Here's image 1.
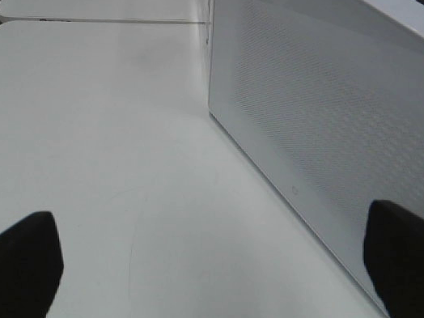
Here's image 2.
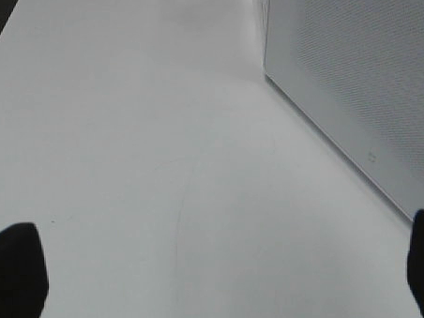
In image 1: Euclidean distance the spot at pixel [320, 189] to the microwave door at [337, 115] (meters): 0.087
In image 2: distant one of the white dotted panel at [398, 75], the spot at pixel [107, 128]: spot at pixel [107, 128]
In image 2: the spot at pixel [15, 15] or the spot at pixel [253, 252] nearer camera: spot at pixel [253, 252]
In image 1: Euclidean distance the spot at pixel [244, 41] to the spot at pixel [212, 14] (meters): 0.065
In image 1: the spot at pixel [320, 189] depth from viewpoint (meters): 0.382
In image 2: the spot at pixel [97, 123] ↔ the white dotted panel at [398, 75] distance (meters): 0.316
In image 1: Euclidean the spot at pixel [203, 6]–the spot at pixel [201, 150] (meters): 0.367
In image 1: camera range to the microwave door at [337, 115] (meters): 0.323
